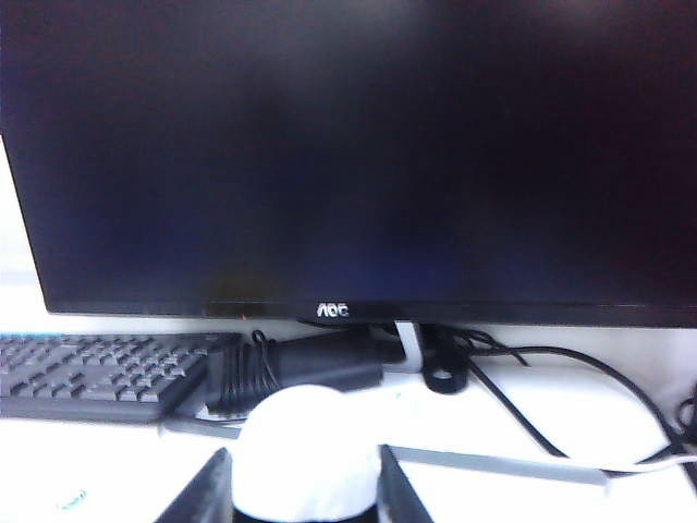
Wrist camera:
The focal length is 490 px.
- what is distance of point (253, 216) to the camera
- 35.2 centimeters
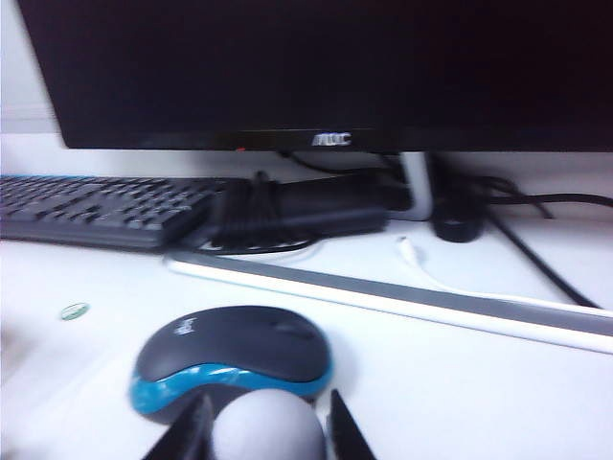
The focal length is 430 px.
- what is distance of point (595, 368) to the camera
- 20.4 centimeters
